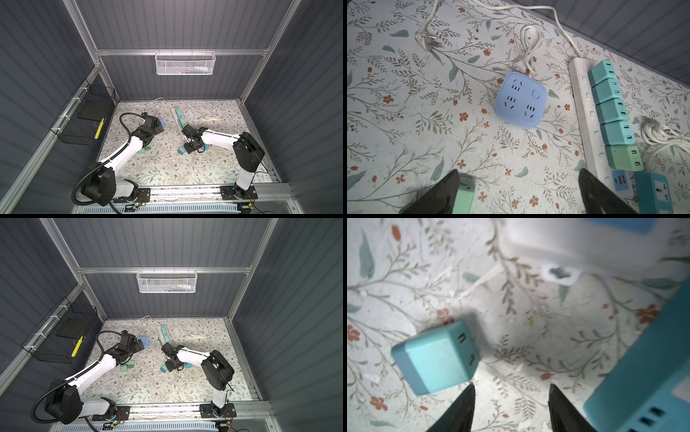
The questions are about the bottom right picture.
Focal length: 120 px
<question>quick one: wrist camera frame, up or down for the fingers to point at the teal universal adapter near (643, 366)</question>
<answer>Up.</answer>
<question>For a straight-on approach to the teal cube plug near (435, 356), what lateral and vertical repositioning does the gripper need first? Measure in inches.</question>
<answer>The move is 2.0 inches left and 1.2 inches up.</answer>
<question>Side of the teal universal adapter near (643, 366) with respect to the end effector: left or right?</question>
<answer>Hmm, right.</answer>
